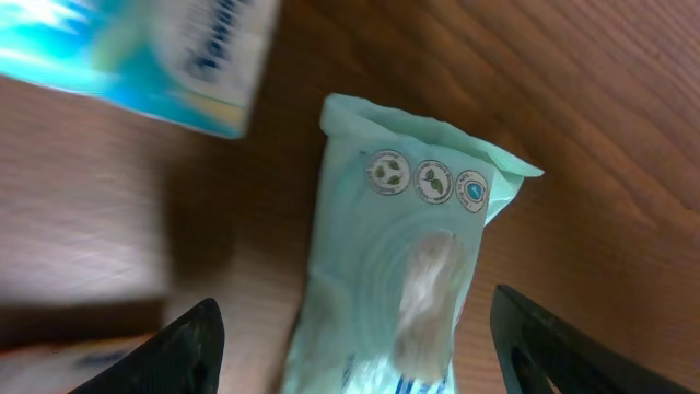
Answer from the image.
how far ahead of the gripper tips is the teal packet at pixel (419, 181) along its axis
About 3.1cm
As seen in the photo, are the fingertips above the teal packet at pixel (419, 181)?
No
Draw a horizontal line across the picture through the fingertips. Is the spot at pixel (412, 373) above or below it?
Below
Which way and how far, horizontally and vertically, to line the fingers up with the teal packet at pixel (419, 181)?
2.2cm right, then 2.9cm up
